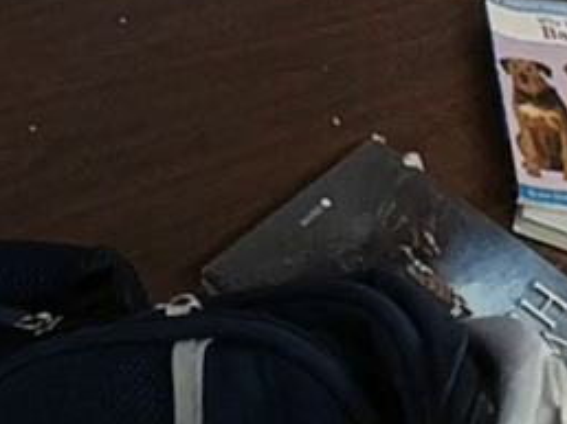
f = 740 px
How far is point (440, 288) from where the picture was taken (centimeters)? 39.4 cm.
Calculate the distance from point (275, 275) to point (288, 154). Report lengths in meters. 0.107 m.
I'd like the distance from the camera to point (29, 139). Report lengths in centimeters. 45.0 cm.
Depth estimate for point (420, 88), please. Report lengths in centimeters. 52.2 cm.
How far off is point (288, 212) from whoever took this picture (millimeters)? 414 mm.
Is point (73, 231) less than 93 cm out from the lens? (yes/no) Yes.
